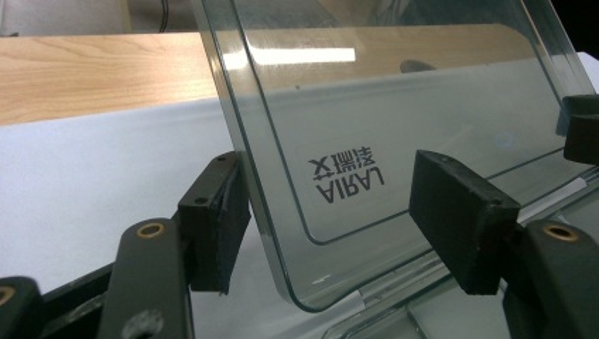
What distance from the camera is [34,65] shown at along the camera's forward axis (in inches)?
7.04

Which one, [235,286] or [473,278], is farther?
[235,286]

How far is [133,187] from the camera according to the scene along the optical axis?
122mm

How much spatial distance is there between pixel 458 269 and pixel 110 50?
0.763 ft

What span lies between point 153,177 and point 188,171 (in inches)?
0.56

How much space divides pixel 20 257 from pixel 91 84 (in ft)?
0.39

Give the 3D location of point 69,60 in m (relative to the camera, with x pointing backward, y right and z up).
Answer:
(-0.188, -0.141, 0.067)

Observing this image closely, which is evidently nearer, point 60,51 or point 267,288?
point 267,288

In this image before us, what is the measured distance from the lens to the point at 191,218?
6.7 centimetres

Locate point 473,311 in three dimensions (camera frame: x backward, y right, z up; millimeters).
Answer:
(-122, 71, -58)

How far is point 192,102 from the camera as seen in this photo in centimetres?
15.9

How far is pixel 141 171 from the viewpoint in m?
0.13

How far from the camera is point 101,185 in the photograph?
0.12 metres

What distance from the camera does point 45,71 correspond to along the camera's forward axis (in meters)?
0.18

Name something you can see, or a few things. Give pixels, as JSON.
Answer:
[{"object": "lid", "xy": [396, 141]}]

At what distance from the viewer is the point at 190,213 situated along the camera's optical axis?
2.63 inches

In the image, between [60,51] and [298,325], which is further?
[60,51]

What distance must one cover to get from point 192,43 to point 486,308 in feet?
0.79
